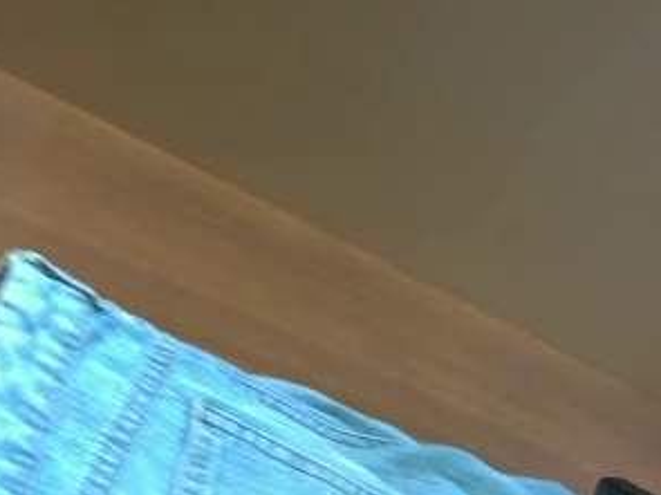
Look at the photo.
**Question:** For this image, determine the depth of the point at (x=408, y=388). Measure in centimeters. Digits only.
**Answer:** 50.7

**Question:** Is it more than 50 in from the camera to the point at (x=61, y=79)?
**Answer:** no

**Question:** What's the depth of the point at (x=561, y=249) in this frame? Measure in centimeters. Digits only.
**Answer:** 65.9

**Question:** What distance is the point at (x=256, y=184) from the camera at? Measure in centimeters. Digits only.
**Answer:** 61.8

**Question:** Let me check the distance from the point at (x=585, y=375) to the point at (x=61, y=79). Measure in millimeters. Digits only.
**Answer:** 535

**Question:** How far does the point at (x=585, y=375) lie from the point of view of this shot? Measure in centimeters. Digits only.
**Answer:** 70.4

